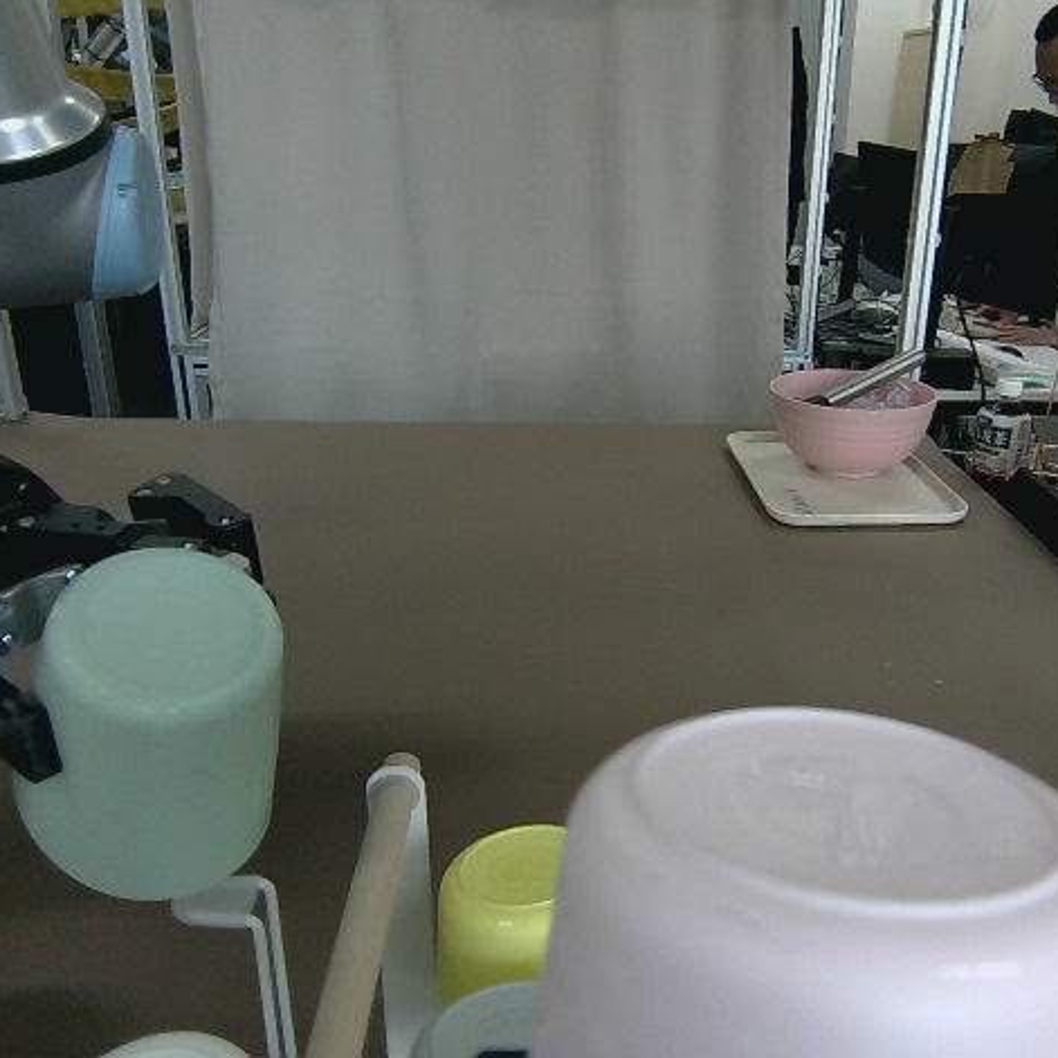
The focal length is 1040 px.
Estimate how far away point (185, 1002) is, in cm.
48.2
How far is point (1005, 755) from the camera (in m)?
0.697
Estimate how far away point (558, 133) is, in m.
1.859
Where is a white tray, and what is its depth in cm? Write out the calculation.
Pixel: (908, 495)
Edge pixels: (744, 472), (968, 508)
Apparent size = sqrt((968 - 744)**2 + (508 - 472)**2) = 227 px
True size ~ 25.9 cm
Distance = focal length * true size / apparent size = 1040 * 25.9 / 227 = 118.7 cm
